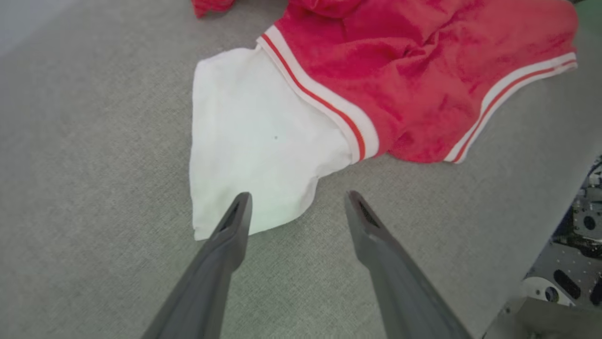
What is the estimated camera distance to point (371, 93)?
15.3 centimetres

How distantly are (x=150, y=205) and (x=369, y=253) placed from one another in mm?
152

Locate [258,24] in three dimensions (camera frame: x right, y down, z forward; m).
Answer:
(-0.034, -0.114, 0.191)

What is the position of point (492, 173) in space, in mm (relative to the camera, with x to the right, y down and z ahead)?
(154, 9, 180)

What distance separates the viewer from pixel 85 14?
0.208m

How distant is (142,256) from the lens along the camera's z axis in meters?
0.154

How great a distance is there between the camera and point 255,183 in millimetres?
153

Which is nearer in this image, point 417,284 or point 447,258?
point 417,284

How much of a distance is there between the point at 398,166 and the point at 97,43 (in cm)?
27.4

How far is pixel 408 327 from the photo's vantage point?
0.056 metres

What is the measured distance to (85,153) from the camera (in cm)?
17.1

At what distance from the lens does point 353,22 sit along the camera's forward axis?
172 millimetres

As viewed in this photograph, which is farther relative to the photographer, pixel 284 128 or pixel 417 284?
pixel 284 128

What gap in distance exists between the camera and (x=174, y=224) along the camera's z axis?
0.518ft

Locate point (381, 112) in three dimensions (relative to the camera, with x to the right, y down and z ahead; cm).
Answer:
(5.2, -3.2, 14.9)

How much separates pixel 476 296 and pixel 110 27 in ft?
1.238

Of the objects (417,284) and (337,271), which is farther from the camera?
(337,271)

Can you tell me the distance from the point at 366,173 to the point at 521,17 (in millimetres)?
210

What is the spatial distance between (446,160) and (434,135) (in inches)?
0.92

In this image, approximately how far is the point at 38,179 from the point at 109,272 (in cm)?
9.5

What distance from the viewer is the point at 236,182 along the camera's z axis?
15.5 centimetres
